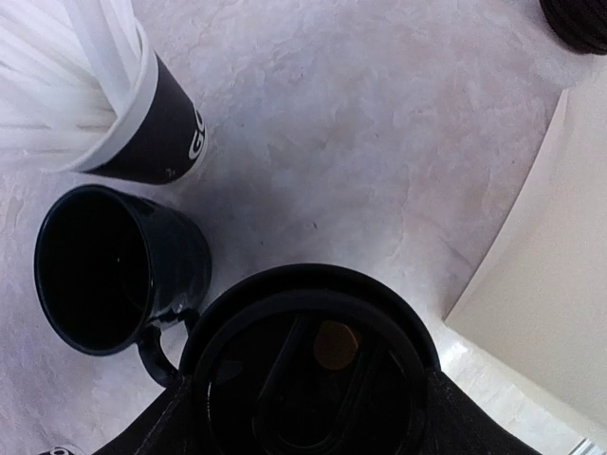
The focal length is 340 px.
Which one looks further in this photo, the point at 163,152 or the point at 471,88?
the point at 471,88

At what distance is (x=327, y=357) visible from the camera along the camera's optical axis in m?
0.096

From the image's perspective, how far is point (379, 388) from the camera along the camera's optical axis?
0.302ft

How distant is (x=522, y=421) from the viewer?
0.189 m

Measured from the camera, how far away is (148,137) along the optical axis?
5.86 inches

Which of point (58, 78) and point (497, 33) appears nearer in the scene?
point (58, 78)

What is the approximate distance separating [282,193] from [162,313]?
110mm

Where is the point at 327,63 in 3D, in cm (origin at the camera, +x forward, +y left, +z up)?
(22.5, -1.7, 12.1)

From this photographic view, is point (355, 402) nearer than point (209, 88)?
Yes

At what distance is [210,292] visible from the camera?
0.222 m

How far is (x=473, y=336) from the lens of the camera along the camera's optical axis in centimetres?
20.0

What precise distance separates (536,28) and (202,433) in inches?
14.02

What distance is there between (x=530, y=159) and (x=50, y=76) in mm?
308

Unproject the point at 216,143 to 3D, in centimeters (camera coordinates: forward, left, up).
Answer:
(23.0, 6.3, 6.1)

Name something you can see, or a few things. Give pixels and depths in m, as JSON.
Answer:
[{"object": "glossy dark mug", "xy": [115, 270], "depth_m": 0.211}]

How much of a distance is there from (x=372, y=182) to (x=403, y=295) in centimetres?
7.6

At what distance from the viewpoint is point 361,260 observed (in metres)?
0.213

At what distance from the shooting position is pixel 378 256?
211mm
